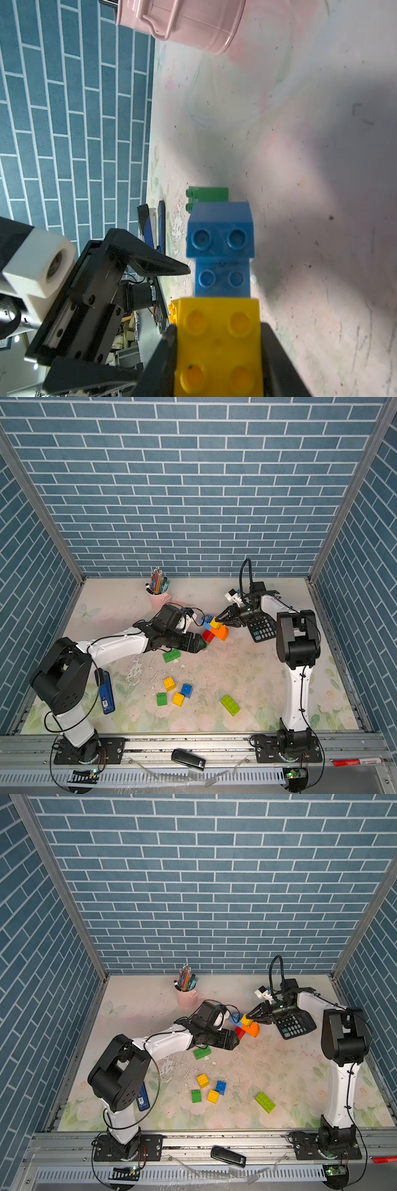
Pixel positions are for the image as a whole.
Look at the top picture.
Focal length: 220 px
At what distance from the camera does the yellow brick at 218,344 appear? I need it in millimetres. 79
